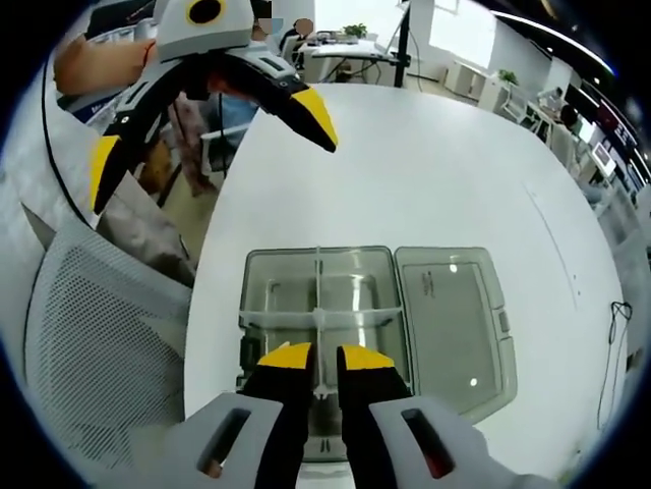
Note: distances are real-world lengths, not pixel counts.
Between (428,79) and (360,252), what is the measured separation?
5.31 meters

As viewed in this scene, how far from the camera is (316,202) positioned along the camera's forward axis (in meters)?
0.25

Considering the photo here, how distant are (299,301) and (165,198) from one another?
1.68m

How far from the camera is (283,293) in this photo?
0.632ft

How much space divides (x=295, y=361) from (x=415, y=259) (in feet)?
0.43

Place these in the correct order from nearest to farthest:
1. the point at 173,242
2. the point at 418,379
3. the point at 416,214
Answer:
the point at 418,379
the point at 416,214
the point at 173,242

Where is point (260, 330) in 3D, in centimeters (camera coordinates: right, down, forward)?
(-5.6, 6.9, 16.8)

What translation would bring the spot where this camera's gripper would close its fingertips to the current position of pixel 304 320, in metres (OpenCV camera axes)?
(-0.020, -0.009, 0.027)

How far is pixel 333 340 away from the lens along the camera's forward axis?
0.17 meters

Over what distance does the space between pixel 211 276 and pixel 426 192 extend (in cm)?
28.6

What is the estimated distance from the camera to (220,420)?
4.4cm

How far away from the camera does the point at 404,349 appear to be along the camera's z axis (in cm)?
13.3

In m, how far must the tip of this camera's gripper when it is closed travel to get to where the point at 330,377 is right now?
0.05

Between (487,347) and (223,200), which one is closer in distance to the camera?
(487,347)

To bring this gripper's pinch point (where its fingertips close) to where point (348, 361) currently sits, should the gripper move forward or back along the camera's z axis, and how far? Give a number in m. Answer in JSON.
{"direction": "back", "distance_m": 0.032}

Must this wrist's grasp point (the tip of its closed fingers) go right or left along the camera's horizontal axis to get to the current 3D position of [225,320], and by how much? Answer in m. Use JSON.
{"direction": "left", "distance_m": 0.099}

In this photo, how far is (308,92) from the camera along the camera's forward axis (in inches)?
4.57

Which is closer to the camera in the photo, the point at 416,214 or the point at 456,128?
the point at 416,214

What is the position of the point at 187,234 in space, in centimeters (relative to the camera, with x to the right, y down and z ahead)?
(-84.3, -8.6, 111.3)

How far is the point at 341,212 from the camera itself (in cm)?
24.4

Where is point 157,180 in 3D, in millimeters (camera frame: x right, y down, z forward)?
(-1194, -481, 1116)

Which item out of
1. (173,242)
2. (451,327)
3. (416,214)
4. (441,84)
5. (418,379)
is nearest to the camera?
(418,379)

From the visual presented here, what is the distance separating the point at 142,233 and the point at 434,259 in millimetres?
345

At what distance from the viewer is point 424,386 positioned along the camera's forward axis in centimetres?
12.5

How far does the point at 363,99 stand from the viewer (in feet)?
1.45

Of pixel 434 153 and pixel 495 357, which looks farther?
pixel 434 153
